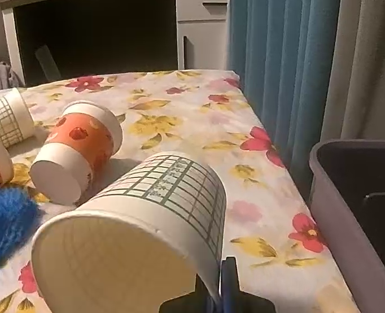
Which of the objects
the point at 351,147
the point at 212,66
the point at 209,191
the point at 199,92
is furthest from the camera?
the point at 212,66

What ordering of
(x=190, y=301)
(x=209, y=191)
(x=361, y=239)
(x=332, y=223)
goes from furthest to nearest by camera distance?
(x=332, y=223) > (x=361, y=239) > (x=209, y=191) > (x=190, y=301)

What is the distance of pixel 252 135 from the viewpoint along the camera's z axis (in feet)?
1.309

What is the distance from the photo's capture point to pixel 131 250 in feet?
0.450

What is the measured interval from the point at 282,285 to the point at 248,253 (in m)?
0.038

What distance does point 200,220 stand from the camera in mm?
115

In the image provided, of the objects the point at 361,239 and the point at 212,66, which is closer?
the point at 361,239

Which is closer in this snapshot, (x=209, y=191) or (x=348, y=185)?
(x=209, y=191)

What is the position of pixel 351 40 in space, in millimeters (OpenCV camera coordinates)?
(222, -170, 443)

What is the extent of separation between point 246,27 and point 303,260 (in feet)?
3.287

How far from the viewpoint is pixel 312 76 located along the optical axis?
0.545 metres

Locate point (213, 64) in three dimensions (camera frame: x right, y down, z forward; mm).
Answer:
(81, -378, 1401)

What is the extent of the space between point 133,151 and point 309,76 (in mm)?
335

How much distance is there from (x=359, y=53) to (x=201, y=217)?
1.315 ft

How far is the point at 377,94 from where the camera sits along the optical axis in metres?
0.423

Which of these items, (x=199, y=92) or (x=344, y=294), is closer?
(x=344, y=294)

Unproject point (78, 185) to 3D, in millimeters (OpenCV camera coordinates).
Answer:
(-97, 24, 285)

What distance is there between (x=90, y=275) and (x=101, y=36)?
1613 mm

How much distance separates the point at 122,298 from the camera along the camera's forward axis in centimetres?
13.1

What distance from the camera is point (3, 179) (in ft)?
0.998

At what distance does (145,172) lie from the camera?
0.434 ft

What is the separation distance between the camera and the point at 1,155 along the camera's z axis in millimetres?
296

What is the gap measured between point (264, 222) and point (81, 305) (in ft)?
0.592
